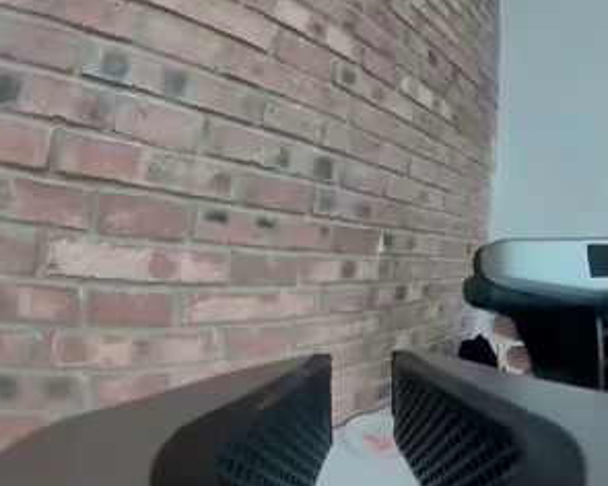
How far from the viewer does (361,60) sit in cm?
52.9

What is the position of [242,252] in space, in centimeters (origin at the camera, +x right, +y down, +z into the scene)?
(-9.1, 1.4, 46.2)

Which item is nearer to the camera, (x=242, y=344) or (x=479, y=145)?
(x=242, y=344)

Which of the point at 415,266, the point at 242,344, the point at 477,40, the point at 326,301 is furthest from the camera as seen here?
the point at 477,40

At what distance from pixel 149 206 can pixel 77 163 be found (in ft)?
0.331

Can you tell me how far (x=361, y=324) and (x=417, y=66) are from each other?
0.598 m

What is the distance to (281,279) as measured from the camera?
0.506 metres

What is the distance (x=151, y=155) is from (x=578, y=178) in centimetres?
110.0

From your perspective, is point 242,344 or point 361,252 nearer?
point 242,344

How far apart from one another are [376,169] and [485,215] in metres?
0.543

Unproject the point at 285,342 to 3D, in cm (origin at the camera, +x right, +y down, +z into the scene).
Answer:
(-3.3, 16.9, 52.7)

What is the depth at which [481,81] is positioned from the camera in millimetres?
805

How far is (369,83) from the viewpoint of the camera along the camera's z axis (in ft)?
1.805

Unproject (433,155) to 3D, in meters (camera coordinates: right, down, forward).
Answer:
(0.315, -0.213, 0.695)

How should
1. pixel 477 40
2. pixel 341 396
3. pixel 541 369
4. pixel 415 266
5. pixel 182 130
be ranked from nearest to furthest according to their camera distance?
pixel 541 369
pixel 182 130
pixel 341 396
pixel 415 266
pixel 477 40

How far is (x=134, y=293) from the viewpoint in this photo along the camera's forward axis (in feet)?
1.273

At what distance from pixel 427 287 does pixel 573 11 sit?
1.131 m

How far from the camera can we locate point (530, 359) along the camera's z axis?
0.173 m

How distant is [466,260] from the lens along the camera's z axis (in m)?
0.854

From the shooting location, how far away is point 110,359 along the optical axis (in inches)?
14.88

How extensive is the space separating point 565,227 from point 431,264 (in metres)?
0.490

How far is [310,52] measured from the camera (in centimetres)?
46.8

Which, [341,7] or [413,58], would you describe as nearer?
[341,7]
